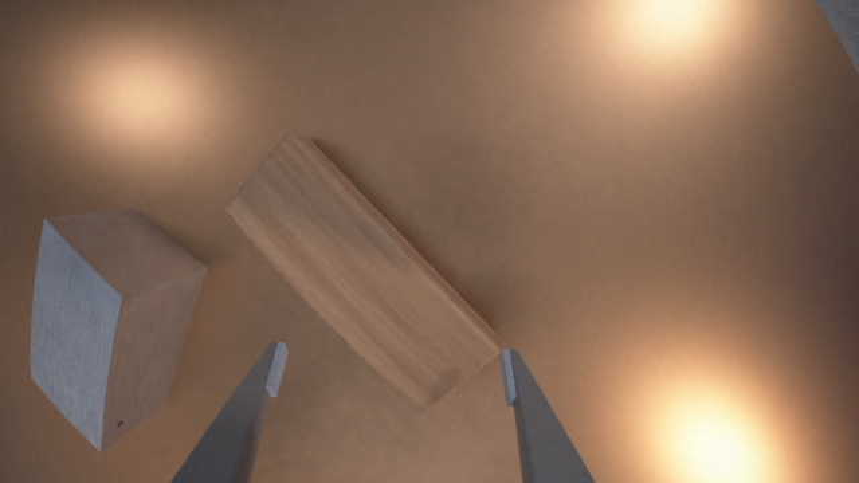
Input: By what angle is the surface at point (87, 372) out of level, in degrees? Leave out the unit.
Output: 0
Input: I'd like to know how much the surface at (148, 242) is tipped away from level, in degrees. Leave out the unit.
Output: 90
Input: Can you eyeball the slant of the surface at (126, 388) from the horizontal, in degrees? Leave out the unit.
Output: 90
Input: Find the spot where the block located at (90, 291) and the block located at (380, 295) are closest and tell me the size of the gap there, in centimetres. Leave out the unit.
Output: 4.0
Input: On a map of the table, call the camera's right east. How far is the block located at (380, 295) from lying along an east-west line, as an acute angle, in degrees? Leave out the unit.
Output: 46
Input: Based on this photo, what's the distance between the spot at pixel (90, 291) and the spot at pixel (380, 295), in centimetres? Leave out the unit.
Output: 12.4
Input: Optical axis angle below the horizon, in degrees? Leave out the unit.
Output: 81
